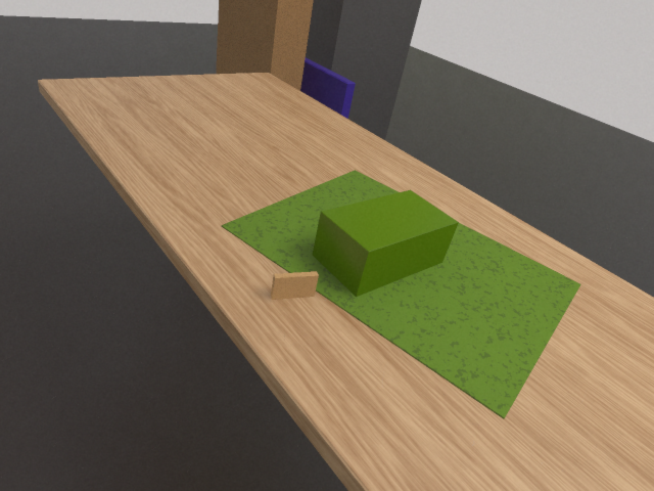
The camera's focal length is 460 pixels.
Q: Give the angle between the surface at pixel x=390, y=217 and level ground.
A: 0°
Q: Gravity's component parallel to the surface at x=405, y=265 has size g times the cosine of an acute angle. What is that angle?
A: 0°
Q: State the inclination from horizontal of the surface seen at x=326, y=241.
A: 90°
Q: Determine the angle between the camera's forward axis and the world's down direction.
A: 56°
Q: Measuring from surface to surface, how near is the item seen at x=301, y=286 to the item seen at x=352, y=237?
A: 0.043 meters
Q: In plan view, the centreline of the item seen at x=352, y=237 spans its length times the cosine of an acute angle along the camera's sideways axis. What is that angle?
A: 37°
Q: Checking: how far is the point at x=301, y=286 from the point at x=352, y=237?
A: 0.084 meters
